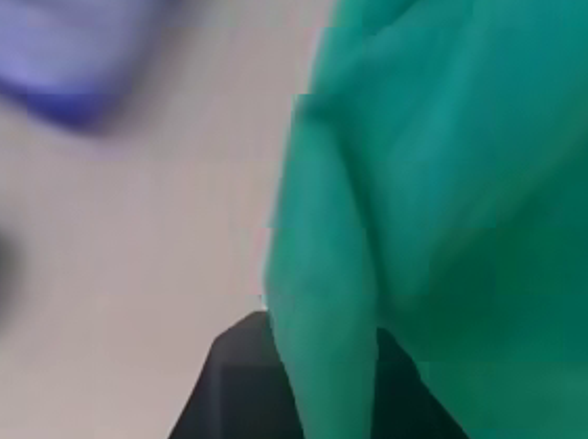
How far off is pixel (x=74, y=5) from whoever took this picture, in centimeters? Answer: 34.7 centimeters, roughly.
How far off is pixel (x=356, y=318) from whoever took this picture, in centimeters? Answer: 7.1 centimeters, roughly.
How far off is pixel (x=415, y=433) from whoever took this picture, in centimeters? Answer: 6.8 centimeters, roughly.
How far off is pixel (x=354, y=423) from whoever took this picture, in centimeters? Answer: 6.8 centimeters, roughly.
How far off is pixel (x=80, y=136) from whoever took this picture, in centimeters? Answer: 41.0 centimeters, roughly.
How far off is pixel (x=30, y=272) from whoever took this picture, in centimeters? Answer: 40.6 centimeters, roughly.
